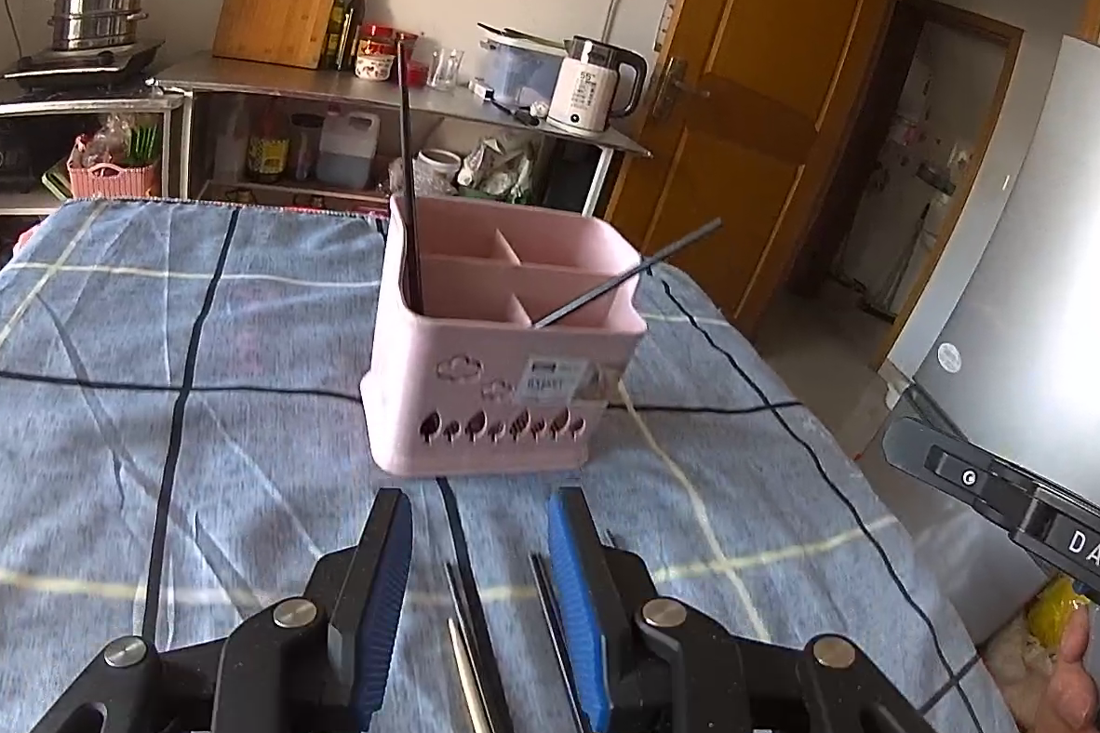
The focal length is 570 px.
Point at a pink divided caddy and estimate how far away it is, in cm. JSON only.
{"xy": [462, 387], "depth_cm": 31.5}
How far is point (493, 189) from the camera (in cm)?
165.3
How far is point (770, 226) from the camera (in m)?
1.74
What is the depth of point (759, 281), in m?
1.87
